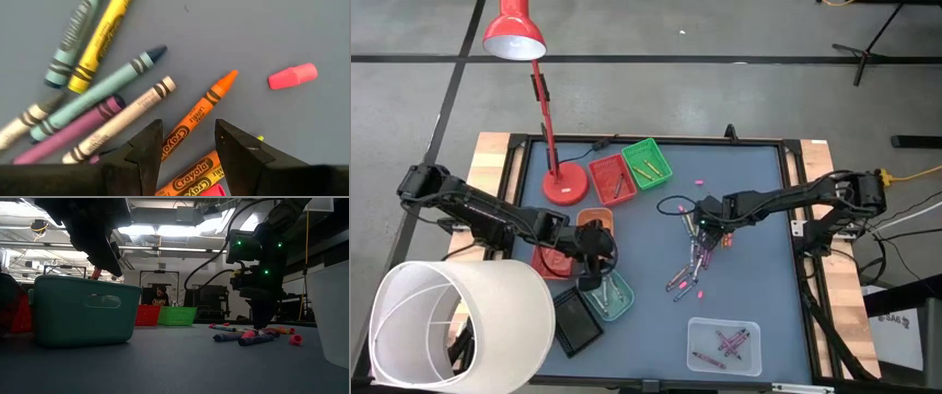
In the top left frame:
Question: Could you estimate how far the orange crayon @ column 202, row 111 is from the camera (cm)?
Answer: 10.4 cm.

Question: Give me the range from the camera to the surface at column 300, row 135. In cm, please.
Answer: 11.8 cm.

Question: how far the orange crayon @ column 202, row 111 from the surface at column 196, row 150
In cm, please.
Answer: 2.7 cm.

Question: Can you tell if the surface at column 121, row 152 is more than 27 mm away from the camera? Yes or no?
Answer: Yes.

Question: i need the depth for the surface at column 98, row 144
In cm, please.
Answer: 10.1 cm.

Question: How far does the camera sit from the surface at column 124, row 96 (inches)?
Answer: 4.1 in.

